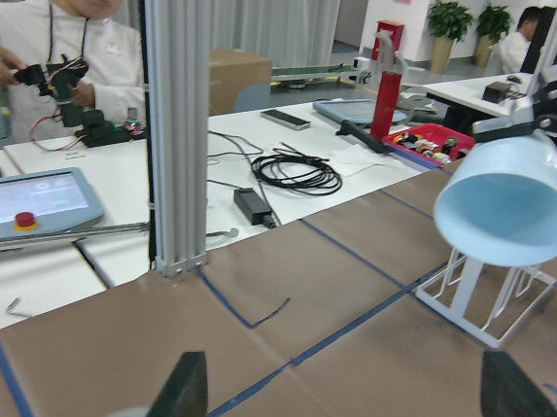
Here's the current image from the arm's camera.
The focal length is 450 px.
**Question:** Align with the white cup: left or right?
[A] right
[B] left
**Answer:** [A] right

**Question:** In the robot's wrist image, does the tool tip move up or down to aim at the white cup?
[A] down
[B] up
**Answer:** [B] up

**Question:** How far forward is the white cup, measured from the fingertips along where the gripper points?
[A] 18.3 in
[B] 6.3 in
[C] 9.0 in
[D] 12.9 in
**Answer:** [C] 9.0 in

